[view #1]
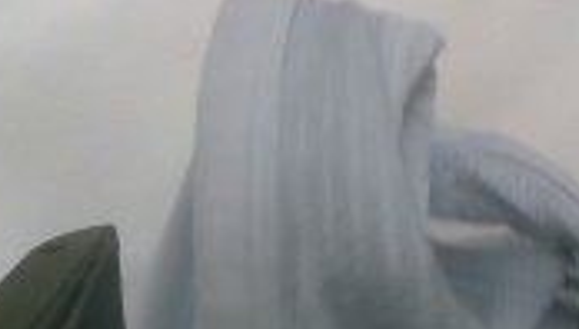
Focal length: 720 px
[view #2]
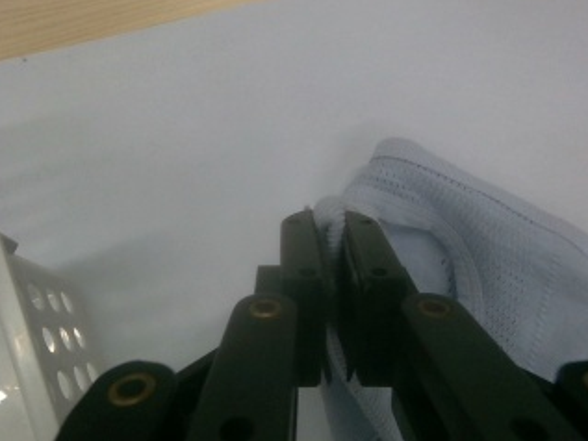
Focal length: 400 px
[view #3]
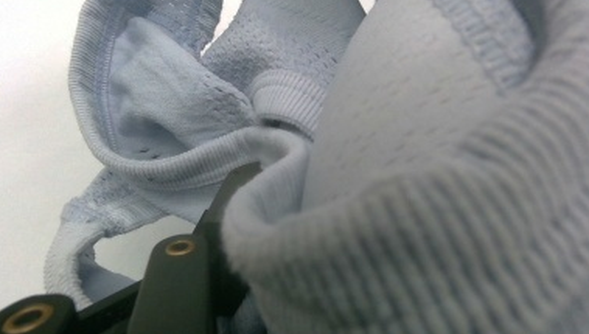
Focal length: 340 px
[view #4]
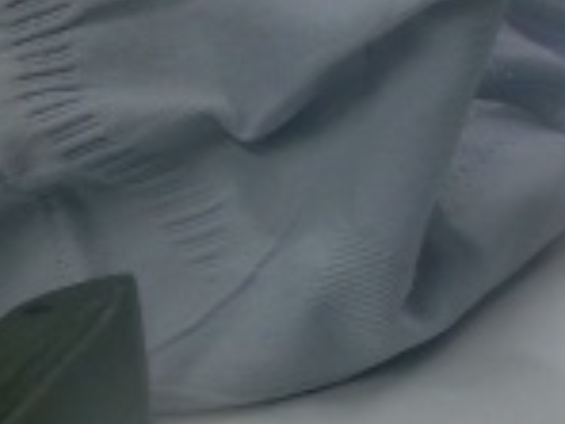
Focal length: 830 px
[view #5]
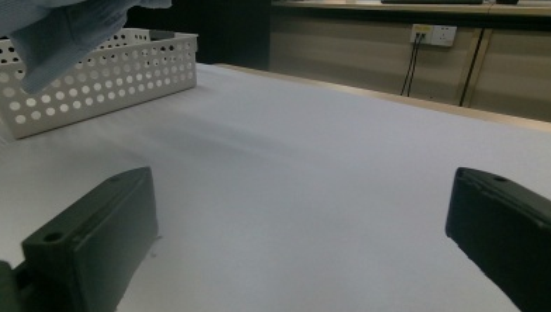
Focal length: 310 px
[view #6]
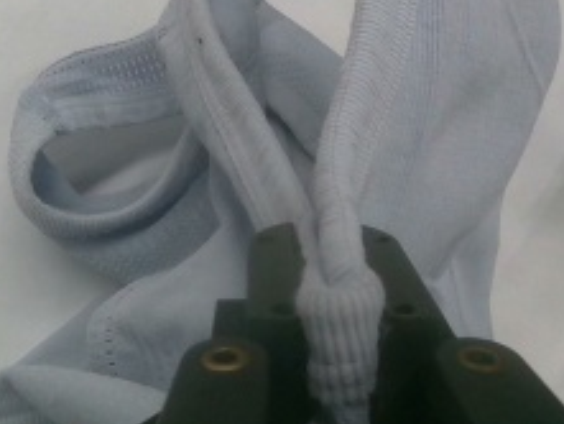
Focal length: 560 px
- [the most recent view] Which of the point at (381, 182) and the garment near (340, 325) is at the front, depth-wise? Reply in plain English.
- Going with the garment near (340, 325).
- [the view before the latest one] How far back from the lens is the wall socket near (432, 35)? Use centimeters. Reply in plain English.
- The wall socket near (432, 35) sits about 127.1cm away.
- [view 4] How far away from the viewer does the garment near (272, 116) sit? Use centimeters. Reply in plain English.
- Depth: 21.7cm.
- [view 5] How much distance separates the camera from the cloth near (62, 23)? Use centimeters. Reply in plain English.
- It's roughly 23.6cm from the lens.
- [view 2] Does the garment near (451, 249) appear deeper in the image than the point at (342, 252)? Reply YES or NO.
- YES.
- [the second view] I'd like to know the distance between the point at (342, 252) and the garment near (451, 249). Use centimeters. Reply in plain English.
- roughly 11.9cm
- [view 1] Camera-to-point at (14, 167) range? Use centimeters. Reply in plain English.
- About 21.8cm from the camera.
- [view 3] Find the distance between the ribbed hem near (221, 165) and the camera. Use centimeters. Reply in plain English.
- That's 13.3cm.
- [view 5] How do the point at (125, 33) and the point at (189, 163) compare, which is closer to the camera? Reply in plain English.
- It's the point at (189, 163).
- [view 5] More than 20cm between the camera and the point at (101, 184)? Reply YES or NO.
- NO.
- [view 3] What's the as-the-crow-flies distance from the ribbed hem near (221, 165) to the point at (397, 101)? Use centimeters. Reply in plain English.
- That's roughly 8.2cm.
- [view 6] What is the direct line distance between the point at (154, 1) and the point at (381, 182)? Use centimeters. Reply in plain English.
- It's about 22.1cm.
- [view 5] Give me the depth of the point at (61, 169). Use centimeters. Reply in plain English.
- Close to 28.8cm.
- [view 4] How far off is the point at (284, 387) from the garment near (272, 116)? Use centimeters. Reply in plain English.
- ~7.1cm
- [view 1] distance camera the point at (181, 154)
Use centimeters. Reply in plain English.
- About 24.2cm.
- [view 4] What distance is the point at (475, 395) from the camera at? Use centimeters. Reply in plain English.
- I'd estimate 21.6cm.
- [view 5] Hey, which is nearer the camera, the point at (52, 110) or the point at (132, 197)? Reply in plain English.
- The point at (132, 197), it seems.
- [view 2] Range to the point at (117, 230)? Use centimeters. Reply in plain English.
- Estimated at 19.2cm.
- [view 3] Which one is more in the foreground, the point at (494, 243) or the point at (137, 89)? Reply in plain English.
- Looks like the point at (494, 243).
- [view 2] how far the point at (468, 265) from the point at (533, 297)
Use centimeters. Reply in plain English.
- Best guess: 3.5cm.
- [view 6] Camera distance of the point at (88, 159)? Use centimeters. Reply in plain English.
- Its depth is about 23.0cm.
